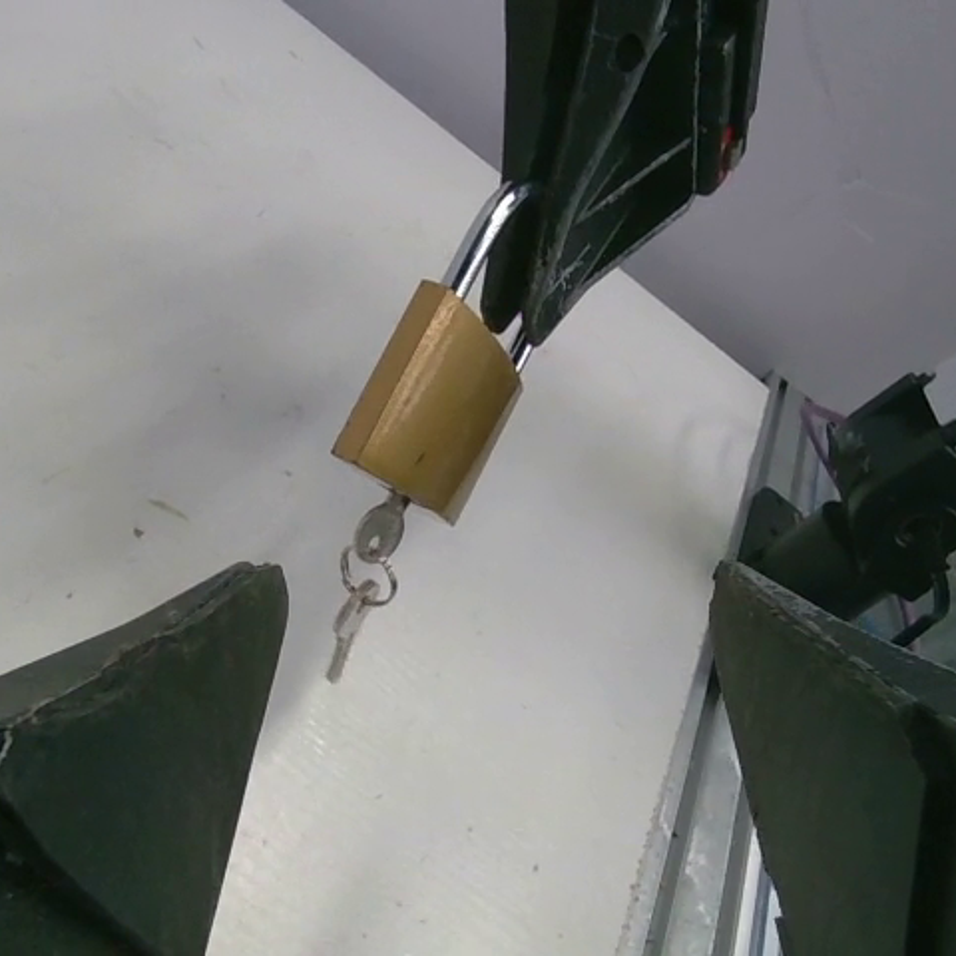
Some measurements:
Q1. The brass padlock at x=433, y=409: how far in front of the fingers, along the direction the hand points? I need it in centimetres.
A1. 6.4

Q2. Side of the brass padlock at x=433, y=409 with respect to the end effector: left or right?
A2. left

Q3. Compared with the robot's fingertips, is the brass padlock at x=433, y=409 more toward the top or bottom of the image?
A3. top

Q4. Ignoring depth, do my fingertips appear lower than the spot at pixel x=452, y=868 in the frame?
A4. no

